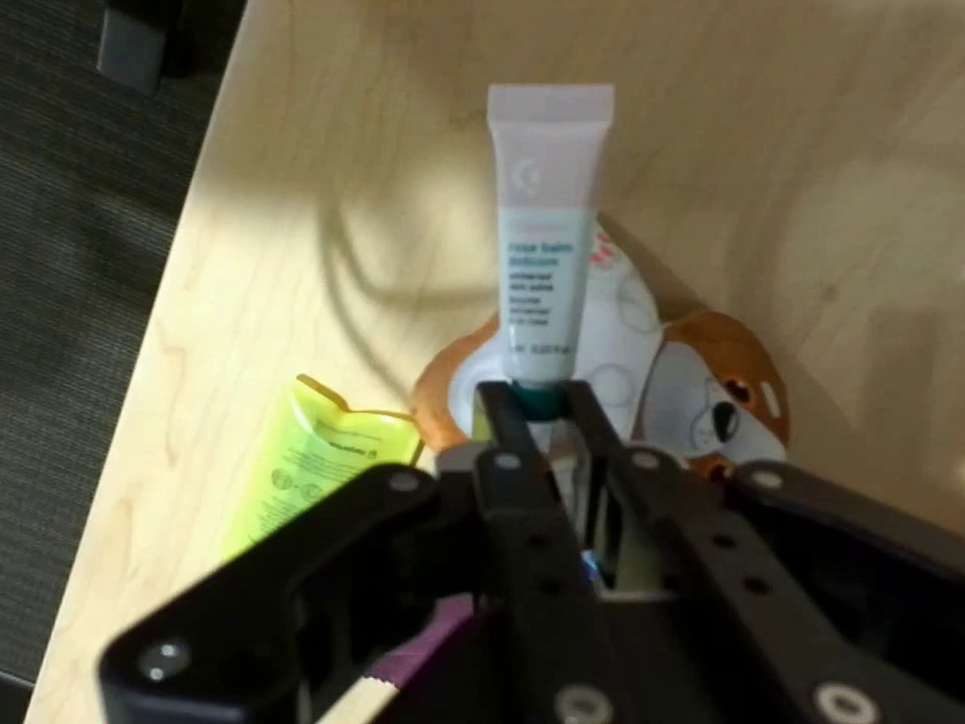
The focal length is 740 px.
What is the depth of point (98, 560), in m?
0.345
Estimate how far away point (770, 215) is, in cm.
27.2
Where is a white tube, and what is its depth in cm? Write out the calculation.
Location: (547, 231)
Edges: (550, 85), (550, 384)
Size in the image = 384 - 85 = 299 px
Actual size ~ 6.1 cm
Distance from the camera = focal length * actual size / size in the image = 740 * 6.1 / 299 = 15.1 cm
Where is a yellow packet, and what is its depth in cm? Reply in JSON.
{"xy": [321, 463], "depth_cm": 29.6}
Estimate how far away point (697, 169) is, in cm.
26.8
